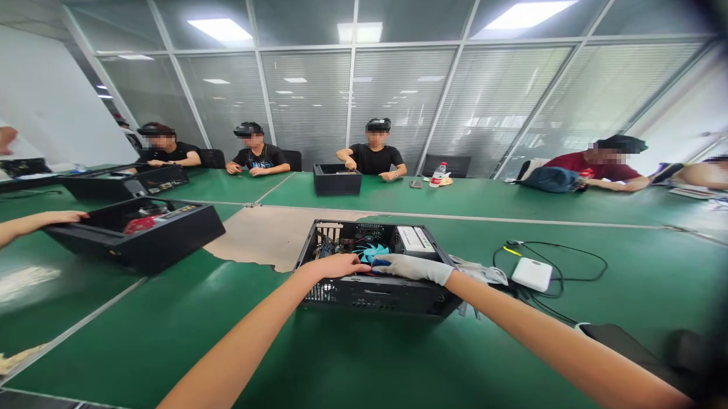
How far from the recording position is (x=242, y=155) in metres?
1.731

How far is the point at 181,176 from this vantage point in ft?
3.752

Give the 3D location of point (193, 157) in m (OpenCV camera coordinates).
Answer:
(-1.619, -0.601, 1.502)

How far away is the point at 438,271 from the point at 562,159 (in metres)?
2.844

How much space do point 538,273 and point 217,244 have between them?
1.093 m

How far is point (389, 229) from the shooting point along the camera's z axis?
61.2cm

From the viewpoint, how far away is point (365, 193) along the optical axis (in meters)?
1.250

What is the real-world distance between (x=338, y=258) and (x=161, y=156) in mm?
2374

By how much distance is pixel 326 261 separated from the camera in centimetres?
37.7

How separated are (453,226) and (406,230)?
1.938 feet

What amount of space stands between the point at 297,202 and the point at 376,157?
954 mm

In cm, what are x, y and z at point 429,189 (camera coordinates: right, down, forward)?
(48.4, -14.6, 150.5)

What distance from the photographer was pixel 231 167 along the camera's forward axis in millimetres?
1434

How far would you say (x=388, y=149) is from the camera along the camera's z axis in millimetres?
1675

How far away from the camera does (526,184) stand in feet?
5.560

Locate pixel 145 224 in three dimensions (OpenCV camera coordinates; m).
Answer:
(-0.807, 0.100, 0.548)

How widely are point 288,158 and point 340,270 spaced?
178.7 cm

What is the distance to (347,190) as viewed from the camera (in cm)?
117.6
